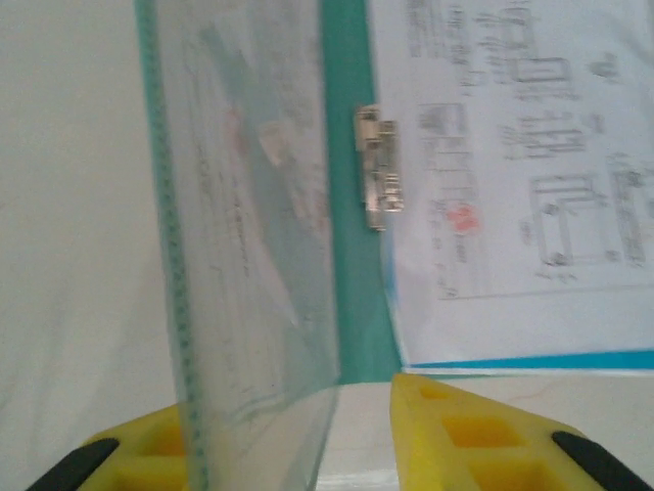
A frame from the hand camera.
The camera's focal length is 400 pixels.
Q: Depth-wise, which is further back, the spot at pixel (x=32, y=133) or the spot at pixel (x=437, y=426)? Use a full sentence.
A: As for the spot at pixel (x=32, y=133) and the spot at pixel (x=437, y=426), the farther away is the spot at pixel (x=32, y=133).
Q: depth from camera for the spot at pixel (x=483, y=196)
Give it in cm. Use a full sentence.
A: The range from the camera to the spot at pixel (x=483, y=196) is 29 cm.
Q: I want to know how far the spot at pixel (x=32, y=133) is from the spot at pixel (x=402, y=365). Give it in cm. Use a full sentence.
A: Between the spot at pixel (x=32, y=133) and the spot at pixel (x=402, y=365), the distance is 34 cm.
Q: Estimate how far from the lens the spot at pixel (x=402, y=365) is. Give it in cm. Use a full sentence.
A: The range from the camera to the spot at pixel (x=402, y=365) is 27 cm.
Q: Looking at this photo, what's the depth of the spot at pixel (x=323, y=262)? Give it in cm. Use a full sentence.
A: Along the camera's viewing axis, the spot at pixel (x=323, y=262) is 28 cm out.
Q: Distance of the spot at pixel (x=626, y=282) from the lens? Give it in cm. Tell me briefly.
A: The spot at pixel (x=626, y=282) sits 28 cm from the camera.
